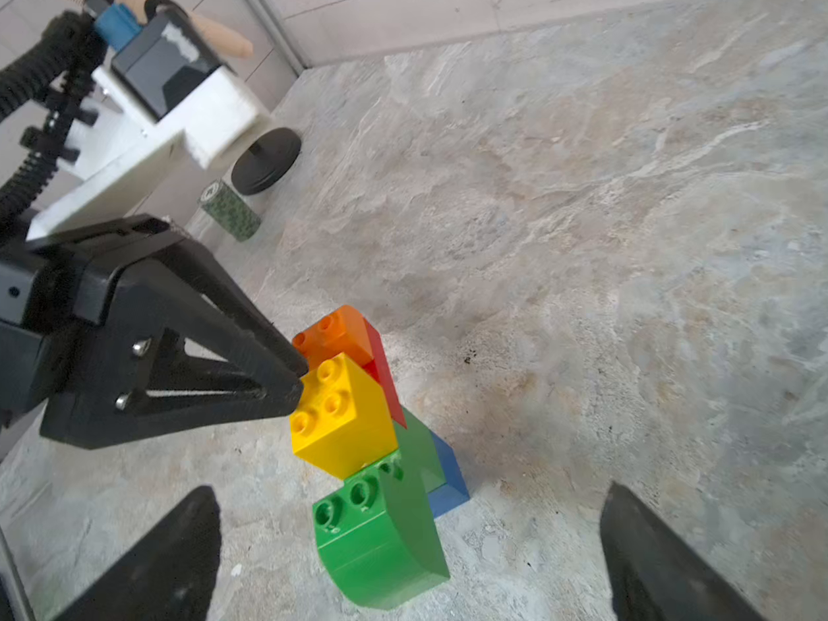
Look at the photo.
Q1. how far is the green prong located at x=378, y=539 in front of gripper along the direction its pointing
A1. 3.8 cm

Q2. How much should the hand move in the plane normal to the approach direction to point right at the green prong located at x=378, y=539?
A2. 1.0 cm to the left; 7.0 cm down

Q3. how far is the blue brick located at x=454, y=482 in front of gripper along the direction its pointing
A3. 11.7 cm

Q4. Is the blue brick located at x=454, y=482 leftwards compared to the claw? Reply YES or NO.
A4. NO

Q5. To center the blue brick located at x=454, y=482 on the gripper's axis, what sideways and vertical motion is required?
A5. 2.9 cm to the right; 14.3 cm down

